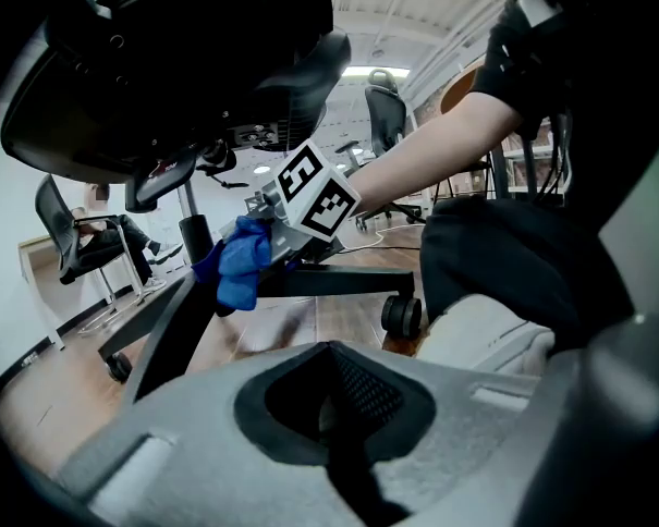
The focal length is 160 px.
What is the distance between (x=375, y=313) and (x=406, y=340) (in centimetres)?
9.5

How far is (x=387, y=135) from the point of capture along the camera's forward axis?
853 mm

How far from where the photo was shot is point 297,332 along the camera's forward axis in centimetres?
29.2

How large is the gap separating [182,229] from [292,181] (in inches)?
7.15

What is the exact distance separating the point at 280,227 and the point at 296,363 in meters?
0.154

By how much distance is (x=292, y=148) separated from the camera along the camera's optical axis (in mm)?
281

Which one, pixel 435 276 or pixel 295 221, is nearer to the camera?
pixel 295 221

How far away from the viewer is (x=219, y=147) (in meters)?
0.156

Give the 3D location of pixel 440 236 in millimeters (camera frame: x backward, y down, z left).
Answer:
(-215, -40, -165)

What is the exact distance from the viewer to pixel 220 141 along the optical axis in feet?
0.503

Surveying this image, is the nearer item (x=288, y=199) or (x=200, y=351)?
(x=288, y=199)

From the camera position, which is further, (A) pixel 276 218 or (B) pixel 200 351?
(B) pixel 200 351

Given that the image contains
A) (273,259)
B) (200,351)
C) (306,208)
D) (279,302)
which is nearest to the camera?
(306,208)

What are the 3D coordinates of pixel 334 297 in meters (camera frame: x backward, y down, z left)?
(-0.384, 0.082, -0.013)

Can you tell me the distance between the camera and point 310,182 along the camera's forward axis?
141mm

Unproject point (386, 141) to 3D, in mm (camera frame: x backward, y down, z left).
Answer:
(-874, -785, -362)

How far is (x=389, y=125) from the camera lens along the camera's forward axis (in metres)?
0.813

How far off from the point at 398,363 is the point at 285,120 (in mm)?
272

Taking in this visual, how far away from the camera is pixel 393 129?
2.691ft

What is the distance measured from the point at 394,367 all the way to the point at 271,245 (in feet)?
0.567

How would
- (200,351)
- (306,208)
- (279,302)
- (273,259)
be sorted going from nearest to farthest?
(306,208), (273,259), (200,351), (279,302)

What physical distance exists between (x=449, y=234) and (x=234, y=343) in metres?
0.422

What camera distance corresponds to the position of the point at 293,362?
0.081 m
